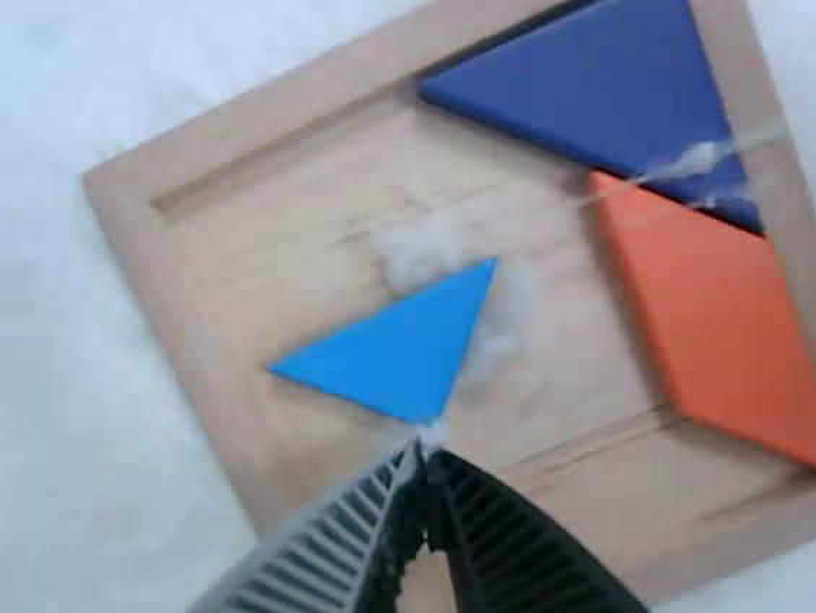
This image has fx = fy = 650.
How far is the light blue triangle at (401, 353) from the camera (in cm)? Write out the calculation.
Physical span: about 2.4 cm
Edge pixels: (380, 309), (434, 420)
Apparent span = sqrt((434 - 380)^2 + (420 - 309)^2) = 123 px
Depth = focal length * physical span / apparent span = 650 * 2.4 / 123 = 12.7 cm
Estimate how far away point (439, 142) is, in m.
0.12
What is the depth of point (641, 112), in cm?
11.6
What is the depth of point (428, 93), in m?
0.12
